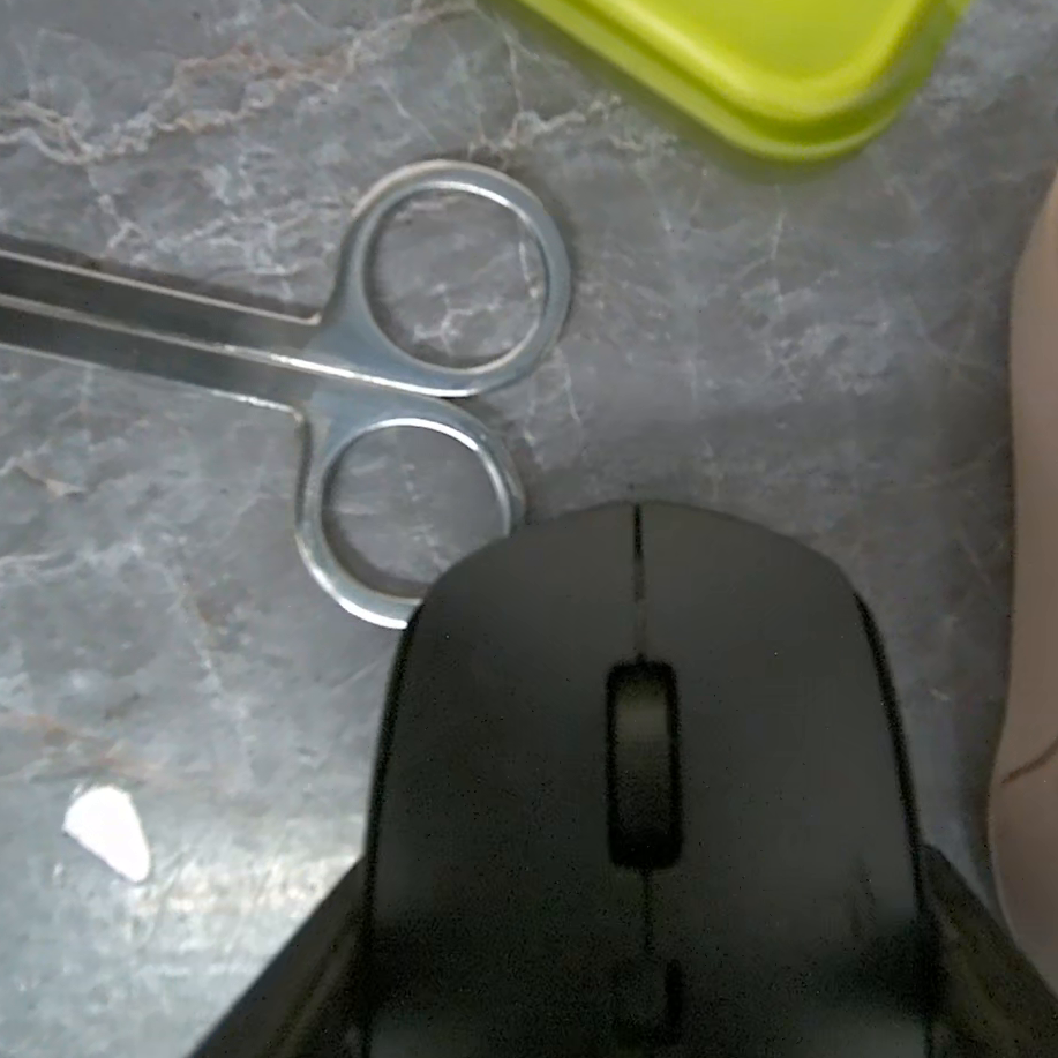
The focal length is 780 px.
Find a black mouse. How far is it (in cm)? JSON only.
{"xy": [705, 990], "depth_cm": 7.2}
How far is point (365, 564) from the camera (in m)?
0.10
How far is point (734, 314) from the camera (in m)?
0.10
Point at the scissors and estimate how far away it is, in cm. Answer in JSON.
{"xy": [329, 370], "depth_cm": 9.7}
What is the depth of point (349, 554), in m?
0.10
